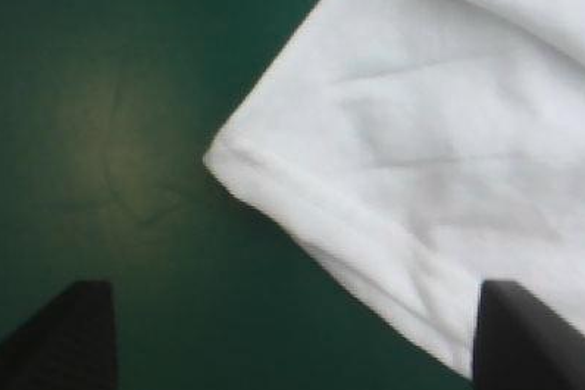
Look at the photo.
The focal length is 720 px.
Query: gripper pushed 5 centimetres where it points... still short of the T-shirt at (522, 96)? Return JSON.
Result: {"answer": true}
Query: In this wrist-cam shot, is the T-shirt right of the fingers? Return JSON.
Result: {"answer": true}
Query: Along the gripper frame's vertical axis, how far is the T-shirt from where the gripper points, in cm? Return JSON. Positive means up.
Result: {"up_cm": 1.3}
